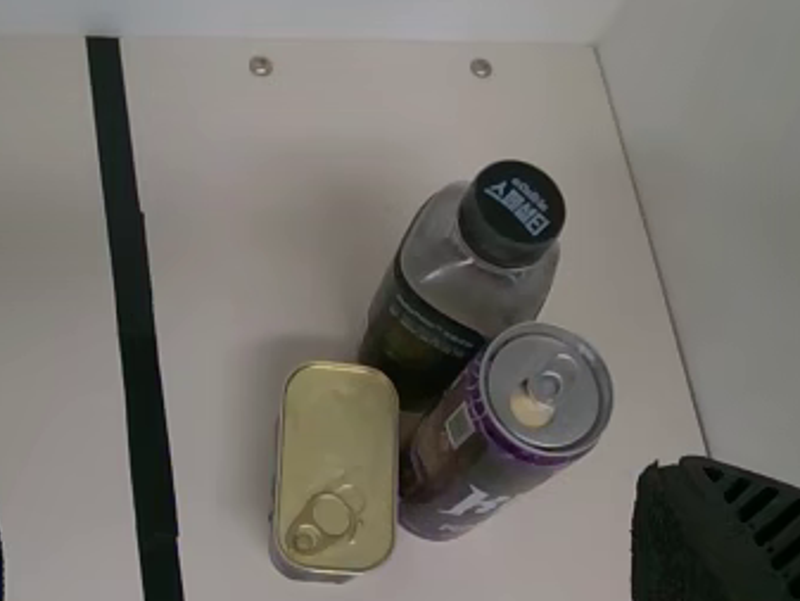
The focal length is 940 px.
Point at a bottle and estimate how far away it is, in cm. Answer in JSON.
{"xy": [473, 267], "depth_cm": 37.9}
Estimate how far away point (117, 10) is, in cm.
51.6
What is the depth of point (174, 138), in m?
0.522
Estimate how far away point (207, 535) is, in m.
0.457
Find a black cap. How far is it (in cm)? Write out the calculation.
Pixel: (511, 214)
Edge pixels: (489, 259), (535, 168)
Size in the image = sqrt((535 - 489)^2 + (259 - 168)^2) = 102 px
Actual size: about 4.1 cm
Distance from the camera = focal length * actual size / size in the image = 940 * 4.1 / 102 = 37.8 cm
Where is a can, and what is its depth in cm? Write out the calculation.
Pixel: (528, 409)
Edge pixels: (458, 376), (532, 487)
Size in the image = sqrt((532 - 458)^2 + (487 - 376)^2) = 133 px
Actual size: about 5.3 cm
Distance from the camera = focal length * actual size / size in the image = 940 * 5.3 / 133 = 37.5 cm
